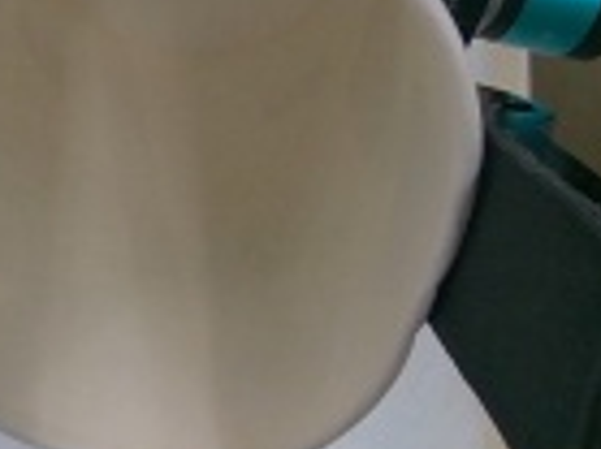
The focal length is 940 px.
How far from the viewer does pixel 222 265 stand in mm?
102

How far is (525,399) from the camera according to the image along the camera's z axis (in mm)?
87

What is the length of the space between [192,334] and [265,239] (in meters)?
0.013

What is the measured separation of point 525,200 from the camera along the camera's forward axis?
0.085 m

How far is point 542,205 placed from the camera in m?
0.083

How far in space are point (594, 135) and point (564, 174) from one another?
0.291 m

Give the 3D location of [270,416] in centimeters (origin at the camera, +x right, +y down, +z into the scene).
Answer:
(-0.4, 2.0, 10.1)

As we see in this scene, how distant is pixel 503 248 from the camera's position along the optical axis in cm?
8.8

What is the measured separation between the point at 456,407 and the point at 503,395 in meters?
0.136

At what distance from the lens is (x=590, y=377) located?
0.079 m

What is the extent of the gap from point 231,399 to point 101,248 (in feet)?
0.068

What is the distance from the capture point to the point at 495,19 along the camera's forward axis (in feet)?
0.398

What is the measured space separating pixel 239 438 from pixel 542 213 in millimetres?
39

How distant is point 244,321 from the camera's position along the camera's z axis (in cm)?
10.1

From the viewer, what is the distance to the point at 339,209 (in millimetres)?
96

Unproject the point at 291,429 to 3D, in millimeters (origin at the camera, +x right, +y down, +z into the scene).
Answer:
(-1, 21, 101)

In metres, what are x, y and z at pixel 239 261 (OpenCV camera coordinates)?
(-0.007, 0.004, 0.102)

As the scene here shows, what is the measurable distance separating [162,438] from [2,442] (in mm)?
114
